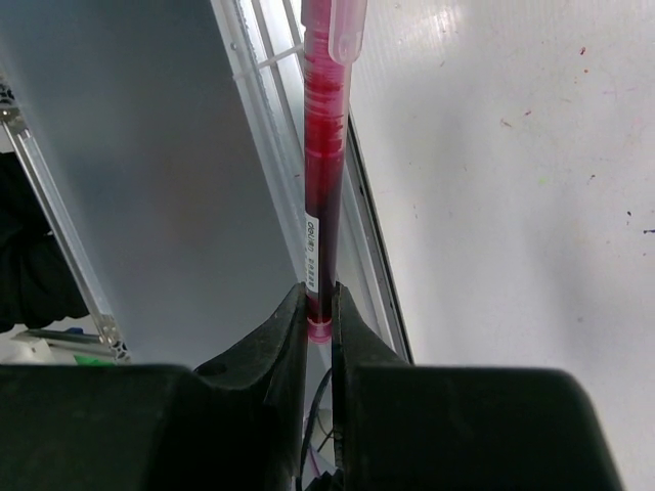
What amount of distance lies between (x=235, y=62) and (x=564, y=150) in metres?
0.273

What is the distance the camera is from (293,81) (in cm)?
33.2

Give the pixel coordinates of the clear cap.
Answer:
[348, 26]

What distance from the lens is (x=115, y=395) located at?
32mm

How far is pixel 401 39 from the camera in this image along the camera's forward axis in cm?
27.8

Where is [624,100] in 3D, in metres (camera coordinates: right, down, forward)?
(0.165, -0.081, 0.227)

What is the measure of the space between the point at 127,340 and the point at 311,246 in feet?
2.183

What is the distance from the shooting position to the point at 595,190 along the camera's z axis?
0.251 metres

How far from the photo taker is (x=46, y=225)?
2.721 feet

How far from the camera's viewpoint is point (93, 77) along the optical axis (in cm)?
46.4

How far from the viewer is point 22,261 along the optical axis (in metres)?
0.809

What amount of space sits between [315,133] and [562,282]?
0.836 feet

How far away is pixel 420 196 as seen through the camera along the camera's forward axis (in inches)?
12.27

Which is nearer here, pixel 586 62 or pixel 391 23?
pixel 586 62

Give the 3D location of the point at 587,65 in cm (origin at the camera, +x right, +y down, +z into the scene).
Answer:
(14.6, -10.3, 23.0)

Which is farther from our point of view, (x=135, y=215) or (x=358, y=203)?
(x=135, y=215)

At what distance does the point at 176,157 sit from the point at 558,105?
36.7 cm

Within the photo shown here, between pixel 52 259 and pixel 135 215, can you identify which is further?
pixel 52 259
